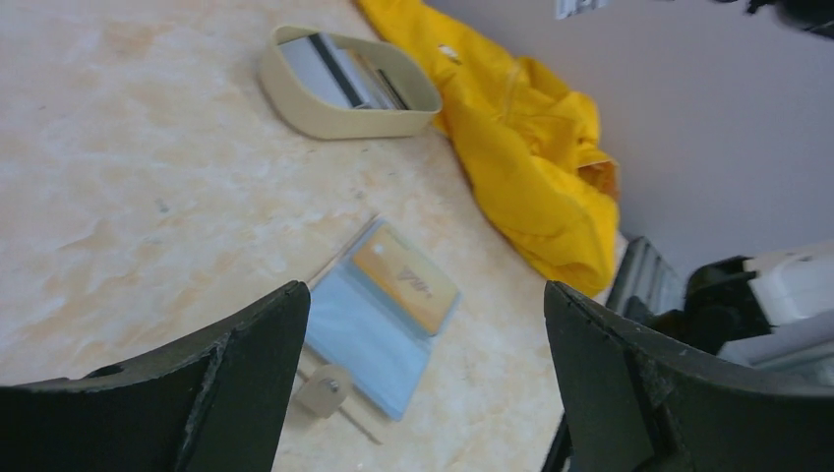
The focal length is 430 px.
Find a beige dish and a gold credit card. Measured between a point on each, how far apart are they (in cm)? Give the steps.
Beige dish: pixel (328, 122), depth ≈ 36.0 cm
Gold credit card: pixel (389, 260), depth ≈ 33.4 cm
Offset across the image ≈ 12.7 cm
Depth offset = 36.0 − 33.4 = 2.6 cm
Distance = √(offset across the image² + depth offset²) = √(12.7² + 2.6²) = 13.0 cm
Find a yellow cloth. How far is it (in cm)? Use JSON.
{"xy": [502, 132], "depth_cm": 45.6}
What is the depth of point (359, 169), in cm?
39.2
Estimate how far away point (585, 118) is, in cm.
58.7
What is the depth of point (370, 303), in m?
0.30
